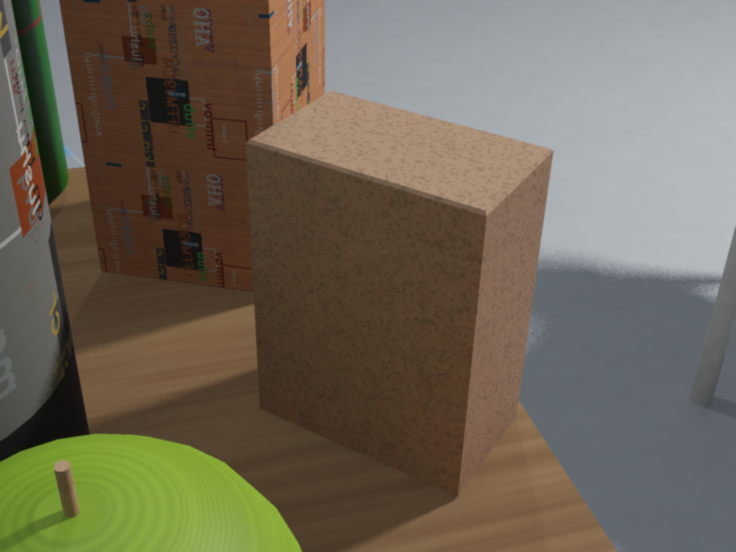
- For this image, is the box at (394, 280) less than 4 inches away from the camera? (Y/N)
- N
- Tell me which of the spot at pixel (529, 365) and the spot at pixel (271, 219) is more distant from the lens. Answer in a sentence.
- Seen from the camera, of the spot at pixel (529, 365) and the spot at pixel (271, 219) the further one is the spot at pixel (529, 365).
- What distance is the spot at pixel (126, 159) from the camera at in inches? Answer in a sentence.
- Seen from the camera, the spot at pixel (126, 159) lies at a depth of 12.5 inches.
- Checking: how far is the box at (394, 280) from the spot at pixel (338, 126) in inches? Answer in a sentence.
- The straight-line distance between the box at (394, 280) and the spot at pixel (338, 126) is 1.7 inches.
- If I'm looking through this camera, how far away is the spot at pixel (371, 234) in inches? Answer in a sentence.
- The estimated depth of the spot at pixel (371, 234) from the camera is 9.1 inches.
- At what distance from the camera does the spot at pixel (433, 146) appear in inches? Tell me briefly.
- The depth of the spot at pixel (433, 146) is 9.4 inches.
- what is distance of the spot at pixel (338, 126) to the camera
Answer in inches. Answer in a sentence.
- Along the camera's viewing axis, the spot at pixel (338, 126) is 9.7 inches out.
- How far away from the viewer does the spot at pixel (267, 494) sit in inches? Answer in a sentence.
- Seen from the camera, the spot at pixel (267, 494) lies at a depth of 10.2 inches.
